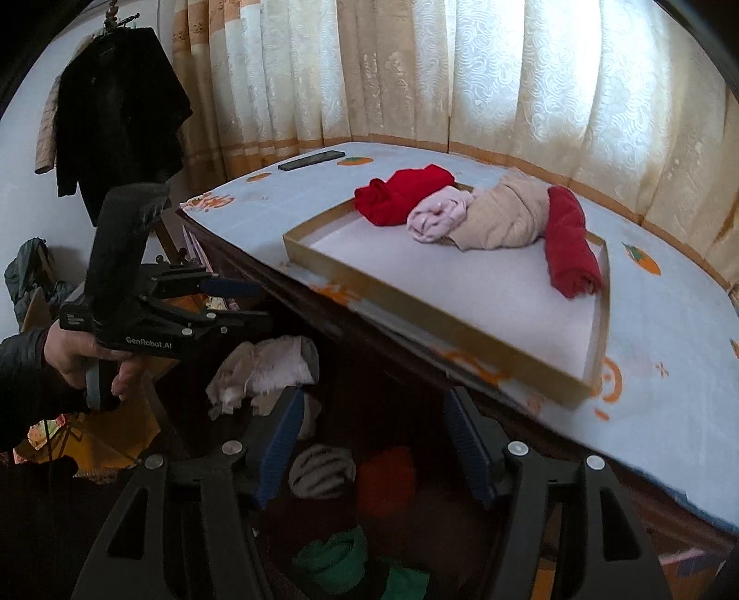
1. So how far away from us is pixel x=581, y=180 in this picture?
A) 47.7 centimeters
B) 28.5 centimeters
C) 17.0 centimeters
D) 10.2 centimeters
A
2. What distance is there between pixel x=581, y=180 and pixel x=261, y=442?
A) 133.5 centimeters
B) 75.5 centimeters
B
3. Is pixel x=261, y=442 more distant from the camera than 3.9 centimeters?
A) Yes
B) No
A
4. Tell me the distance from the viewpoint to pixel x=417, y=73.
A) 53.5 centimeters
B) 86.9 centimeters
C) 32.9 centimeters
A
